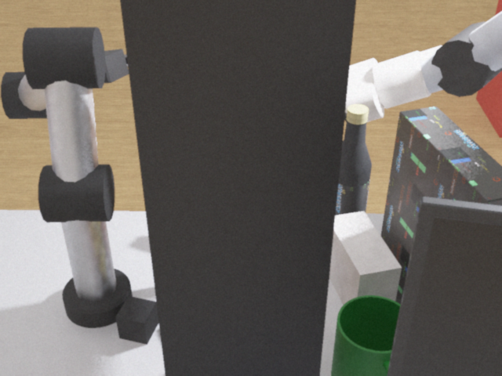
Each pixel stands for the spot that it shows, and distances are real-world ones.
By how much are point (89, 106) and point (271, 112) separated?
0.363 m

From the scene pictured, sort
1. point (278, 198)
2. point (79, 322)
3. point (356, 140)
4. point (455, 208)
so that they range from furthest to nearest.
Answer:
point (356, 140) > point (79, 322) > point (278, 198) > point (455, 208)

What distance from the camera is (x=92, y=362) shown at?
0.822m

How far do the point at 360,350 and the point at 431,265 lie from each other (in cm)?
34.2

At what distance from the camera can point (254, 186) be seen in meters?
0.493

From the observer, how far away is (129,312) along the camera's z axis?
33.04 inches

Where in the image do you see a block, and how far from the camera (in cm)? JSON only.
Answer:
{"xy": [361, 260], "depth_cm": 84.5}

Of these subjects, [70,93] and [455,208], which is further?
[70,93]

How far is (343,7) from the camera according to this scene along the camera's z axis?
421 millimetres

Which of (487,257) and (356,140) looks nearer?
(487,257)

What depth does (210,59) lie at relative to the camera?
42.7 centimetres

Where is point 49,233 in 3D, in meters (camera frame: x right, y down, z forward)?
(-0.333, 0.076, 1.039)

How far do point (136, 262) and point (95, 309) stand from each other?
0.461 ft

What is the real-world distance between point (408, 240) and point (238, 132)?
17.53 inches

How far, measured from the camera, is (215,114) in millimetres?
451

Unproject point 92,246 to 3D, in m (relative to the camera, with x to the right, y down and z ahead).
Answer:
(-0.203, 0.075, 0.811)

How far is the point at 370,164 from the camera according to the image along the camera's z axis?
949 mm

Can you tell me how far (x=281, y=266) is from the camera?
0.546 m
